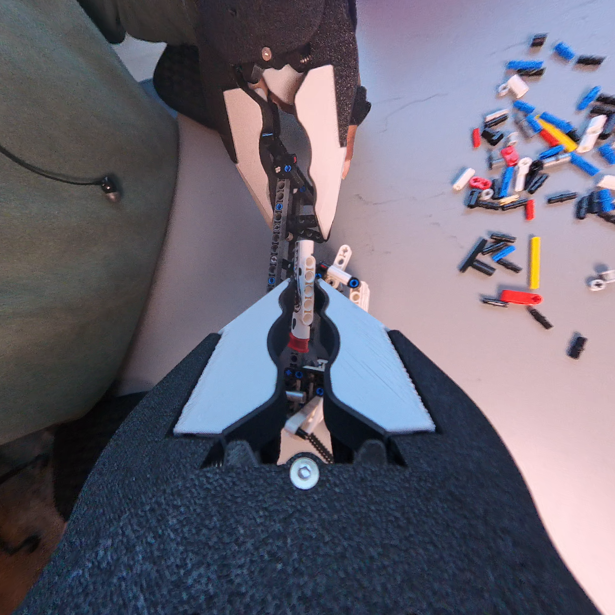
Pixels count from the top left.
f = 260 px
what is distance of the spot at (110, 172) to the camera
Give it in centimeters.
24.8 centimeters.
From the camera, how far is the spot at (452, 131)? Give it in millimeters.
228 millimeters.
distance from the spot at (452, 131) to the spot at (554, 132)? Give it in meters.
0.072 meters.
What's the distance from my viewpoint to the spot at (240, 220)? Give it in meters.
0.287 meters.
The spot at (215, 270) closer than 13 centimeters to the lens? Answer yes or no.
No.
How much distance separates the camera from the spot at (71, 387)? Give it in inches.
9.8 inches.
